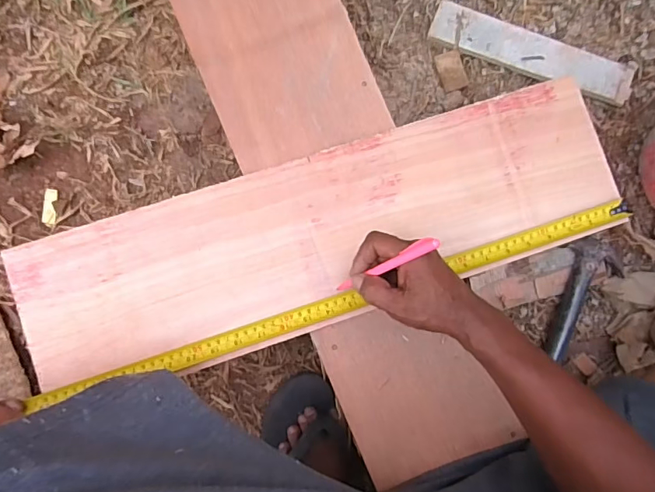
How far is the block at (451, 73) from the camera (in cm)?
68.0
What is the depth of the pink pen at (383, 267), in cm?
44.5
